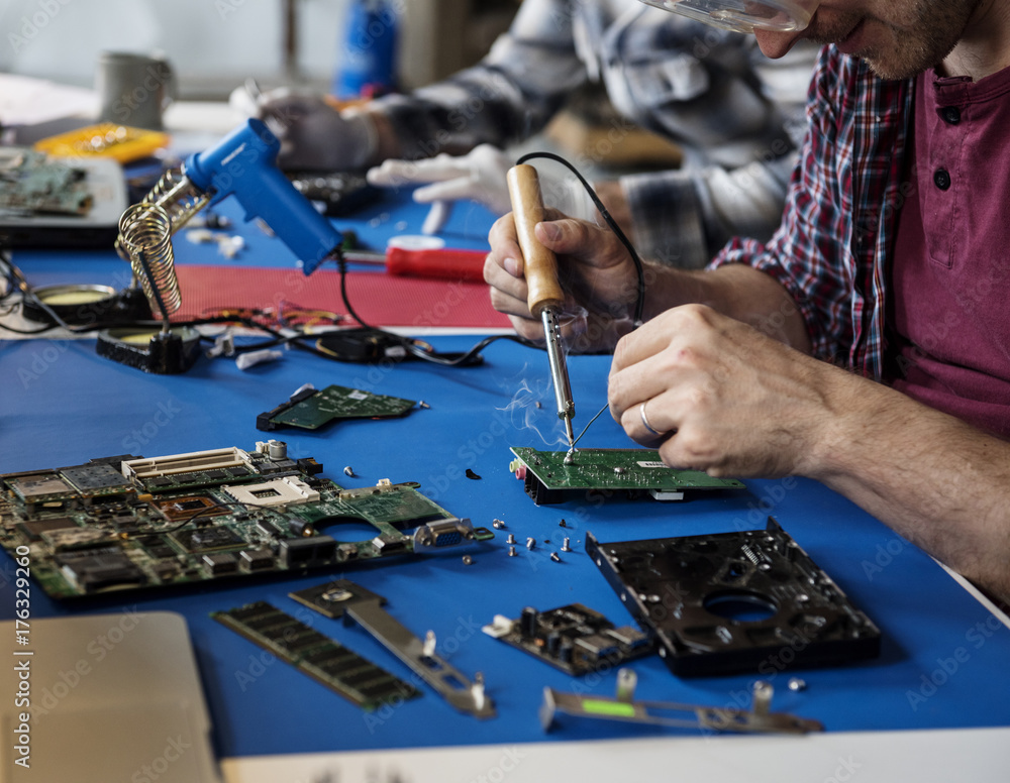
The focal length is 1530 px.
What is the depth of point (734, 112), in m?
1.583
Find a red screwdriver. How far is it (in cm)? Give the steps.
Position in the image: (425, 262)
Opposite edges: (343, 256), (483, 266)
Span in pixels = √((483 - 343)² + (266 - 256)²) = 140 px
Real span ≈ 12.0 cm
Distance = focal length · real span / span in pixels = 1530 · 12.0 / 140 = 131.1 cm
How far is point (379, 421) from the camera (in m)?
1.019
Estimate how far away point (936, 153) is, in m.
1.076
